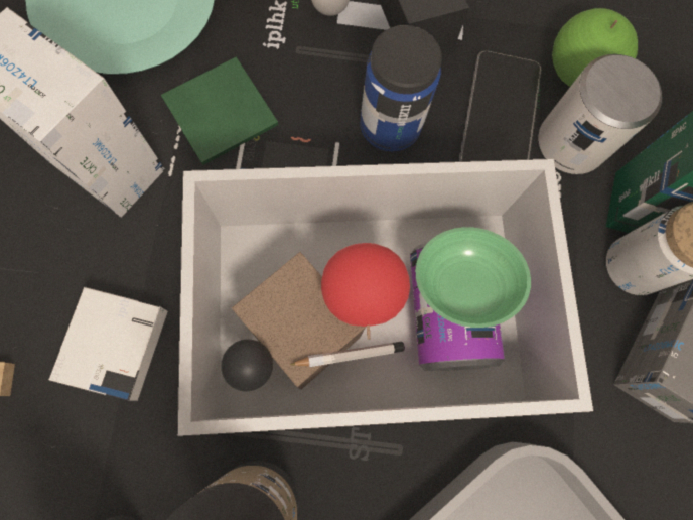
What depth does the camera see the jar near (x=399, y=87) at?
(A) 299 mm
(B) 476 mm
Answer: (B) 476 mm
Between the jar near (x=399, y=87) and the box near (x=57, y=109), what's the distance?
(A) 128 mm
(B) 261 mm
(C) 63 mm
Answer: (B) 261 mm
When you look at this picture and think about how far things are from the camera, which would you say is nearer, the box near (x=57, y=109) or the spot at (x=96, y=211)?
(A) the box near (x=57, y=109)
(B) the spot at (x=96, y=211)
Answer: (A) the box near (x=57, y=109)
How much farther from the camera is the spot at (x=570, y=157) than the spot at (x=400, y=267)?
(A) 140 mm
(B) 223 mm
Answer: (A) 140 mm
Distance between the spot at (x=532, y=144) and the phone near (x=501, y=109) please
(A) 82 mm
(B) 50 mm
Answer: (B) 50 mm
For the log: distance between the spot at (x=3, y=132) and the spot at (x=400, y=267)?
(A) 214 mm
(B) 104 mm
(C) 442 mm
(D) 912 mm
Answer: (C) 442 mm
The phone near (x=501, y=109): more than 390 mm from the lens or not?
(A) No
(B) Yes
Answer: (B) Yes
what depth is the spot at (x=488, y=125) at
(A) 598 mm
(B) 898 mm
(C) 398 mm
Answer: (A) 598 mm
